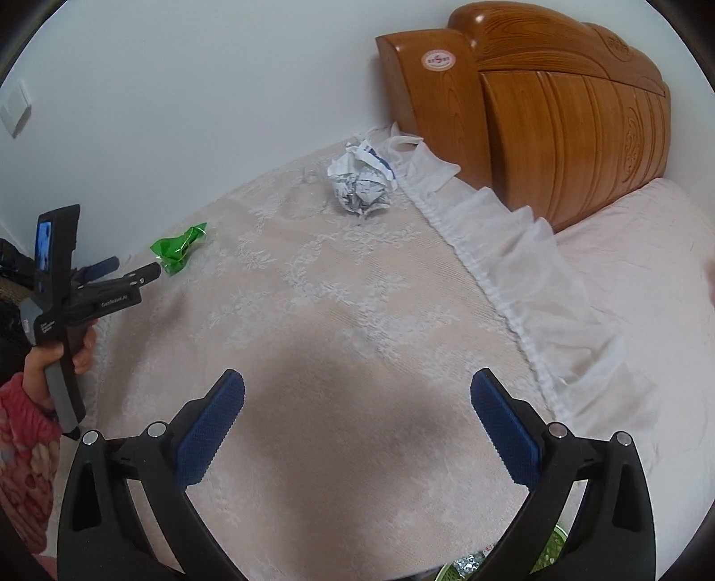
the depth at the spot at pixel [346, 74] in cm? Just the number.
35.6
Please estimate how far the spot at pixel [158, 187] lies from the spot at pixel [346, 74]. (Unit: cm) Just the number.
39.2
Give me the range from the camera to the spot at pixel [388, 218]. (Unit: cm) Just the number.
31.2
